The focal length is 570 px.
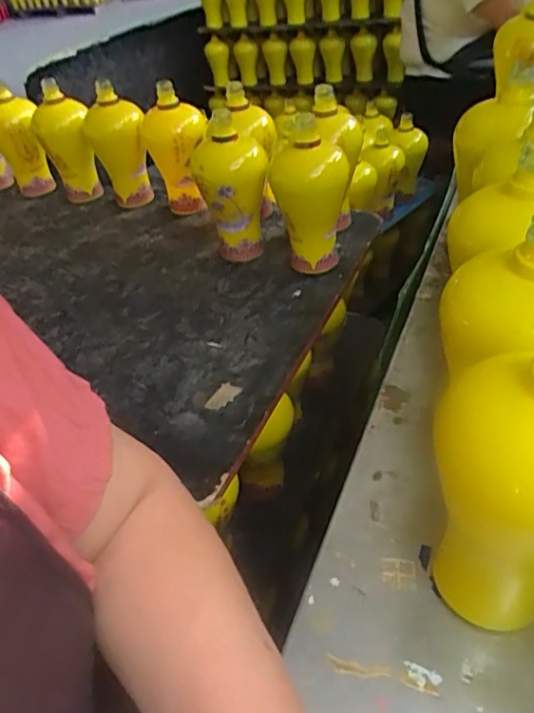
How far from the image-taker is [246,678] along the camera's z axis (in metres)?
0.265

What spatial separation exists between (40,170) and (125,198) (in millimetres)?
203

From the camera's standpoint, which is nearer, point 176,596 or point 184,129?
point 176,596

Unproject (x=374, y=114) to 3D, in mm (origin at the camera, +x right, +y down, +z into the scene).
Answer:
(222, -498, 1176)

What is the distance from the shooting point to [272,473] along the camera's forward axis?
0.771 meters

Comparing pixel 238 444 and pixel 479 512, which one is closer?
pixel 479 512

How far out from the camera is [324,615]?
1.243ft

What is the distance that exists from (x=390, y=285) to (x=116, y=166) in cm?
82.7

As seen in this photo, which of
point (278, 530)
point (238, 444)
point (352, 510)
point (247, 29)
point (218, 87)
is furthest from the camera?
point (218, 87)

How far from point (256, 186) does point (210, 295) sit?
161 mm

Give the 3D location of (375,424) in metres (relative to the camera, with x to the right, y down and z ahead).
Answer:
(0.096, 0.060, 0.506)

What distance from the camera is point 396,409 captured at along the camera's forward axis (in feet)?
1.709

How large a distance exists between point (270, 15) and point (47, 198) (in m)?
0.977

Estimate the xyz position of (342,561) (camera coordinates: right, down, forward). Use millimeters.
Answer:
(54, 146, 407)

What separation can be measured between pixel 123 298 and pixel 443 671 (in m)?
0.643

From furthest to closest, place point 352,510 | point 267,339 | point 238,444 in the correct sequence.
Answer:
point 267,339 → point 238,444 → point 352,510

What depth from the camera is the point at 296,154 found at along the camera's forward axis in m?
0.711

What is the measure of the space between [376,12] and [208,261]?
2.658 ft

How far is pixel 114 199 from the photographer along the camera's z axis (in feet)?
3.402

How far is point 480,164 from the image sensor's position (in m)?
0.577

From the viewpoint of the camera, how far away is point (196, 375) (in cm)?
69.1

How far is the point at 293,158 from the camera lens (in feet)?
2.349

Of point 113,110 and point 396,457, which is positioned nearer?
point 396,457
